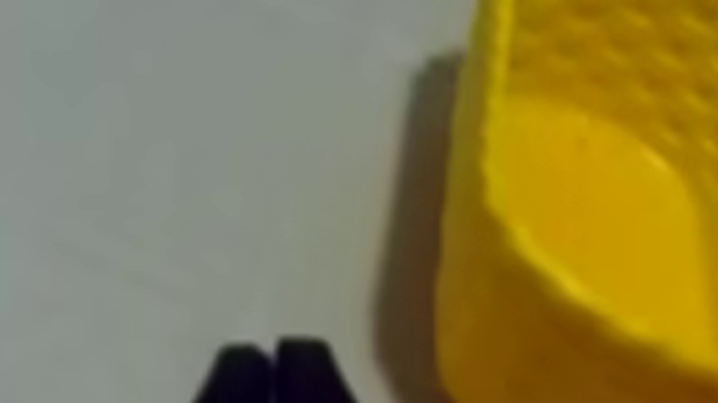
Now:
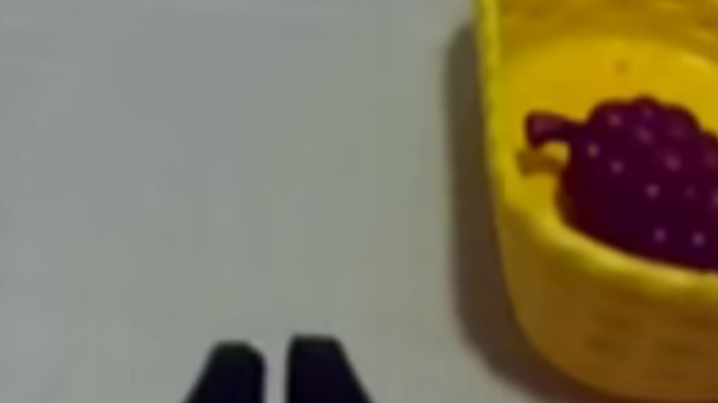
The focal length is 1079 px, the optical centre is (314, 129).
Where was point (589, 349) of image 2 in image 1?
[508, 392]
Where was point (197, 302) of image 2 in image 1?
[111, 242]
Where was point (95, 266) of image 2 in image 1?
[15, 176]
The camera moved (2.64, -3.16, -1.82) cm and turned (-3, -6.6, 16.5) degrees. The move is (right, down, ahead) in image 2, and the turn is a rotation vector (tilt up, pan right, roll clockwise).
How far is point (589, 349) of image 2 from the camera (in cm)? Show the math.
Match in image 1: (508, 392)
Lens distortion: too large to triangulate
Estimated depth ≈ 33.7 cm
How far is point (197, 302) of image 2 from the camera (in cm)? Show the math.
Match in image 1: (111, 242)
Lens distortion: small
With the camera's turn undone = (111, 242) rotated by (3, 6.6, -16.5) degrees = (268, 219)
Disparity in y = 219 - 302 = -83 px
Pixels from centre = 219 - 129 = 90 px
Depth = (focal length * move down - pixels from centre * move ahead) / disparity = (1079 * (-3.16) - 90 * (-1.82)) / (-83) = (-3409.64 - (-163.8)) / (-83) = -3245.84 / (-83) = 39.1 cm
